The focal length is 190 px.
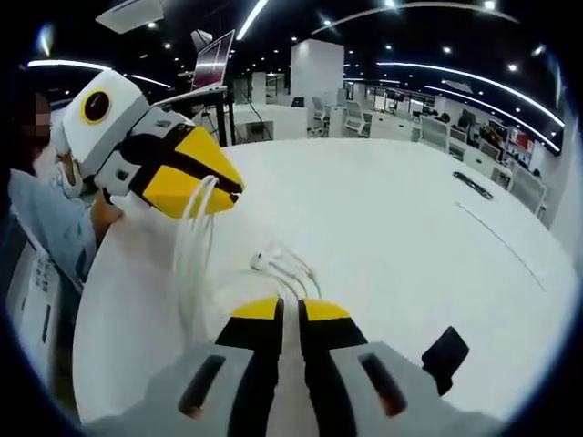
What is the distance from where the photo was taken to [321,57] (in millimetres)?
3417

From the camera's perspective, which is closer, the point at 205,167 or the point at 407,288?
the point at 205,167

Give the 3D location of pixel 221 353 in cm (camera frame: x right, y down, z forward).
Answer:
(-2.6, 5.2, 5.7)

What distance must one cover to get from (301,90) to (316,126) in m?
1.01

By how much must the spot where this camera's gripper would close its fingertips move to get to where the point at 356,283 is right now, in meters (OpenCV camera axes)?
(0.065, 0.021, 0.075)

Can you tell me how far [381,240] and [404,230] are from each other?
0.06 m

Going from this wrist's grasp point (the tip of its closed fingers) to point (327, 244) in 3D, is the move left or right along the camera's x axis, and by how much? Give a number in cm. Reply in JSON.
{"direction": "right", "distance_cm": 3.9}

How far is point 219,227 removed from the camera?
0.900 ft

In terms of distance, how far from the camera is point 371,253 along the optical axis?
24.1cm

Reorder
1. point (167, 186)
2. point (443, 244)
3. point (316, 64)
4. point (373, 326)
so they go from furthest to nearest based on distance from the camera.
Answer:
point (316, 64) > point (443, 244) > point (373, 326) > point (167, 186)

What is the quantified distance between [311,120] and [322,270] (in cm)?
471.2

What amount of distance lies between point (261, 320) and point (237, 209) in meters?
0.25

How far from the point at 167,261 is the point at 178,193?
0.511ft

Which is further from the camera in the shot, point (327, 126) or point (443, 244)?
point (327, 126)

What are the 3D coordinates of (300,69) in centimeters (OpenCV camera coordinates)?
(24.0, -371.7, 378.0)

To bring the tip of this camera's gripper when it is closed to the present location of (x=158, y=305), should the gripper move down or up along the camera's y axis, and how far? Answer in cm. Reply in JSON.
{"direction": "down", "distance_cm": 4.2}

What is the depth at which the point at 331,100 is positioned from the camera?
3839mm

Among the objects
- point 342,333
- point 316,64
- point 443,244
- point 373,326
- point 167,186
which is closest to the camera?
point 342,333

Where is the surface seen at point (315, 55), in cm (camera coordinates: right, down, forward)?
(60.0, -387.3, 336.9)

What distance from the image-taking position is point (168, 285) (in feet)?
0.60

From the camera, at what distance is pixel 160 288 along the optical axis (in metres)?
0.18

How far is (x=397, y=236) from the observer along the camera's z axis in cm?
27.0

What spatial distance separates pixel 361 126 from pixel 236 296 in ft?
11.19

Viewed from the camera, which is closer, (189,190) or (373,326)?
(189,190)

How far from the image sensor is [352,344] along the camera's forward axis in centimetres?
6.7

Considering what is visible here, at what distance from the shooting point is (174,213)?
11.4 cm

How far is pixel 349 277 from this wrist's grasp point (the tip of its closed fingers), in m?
0.10
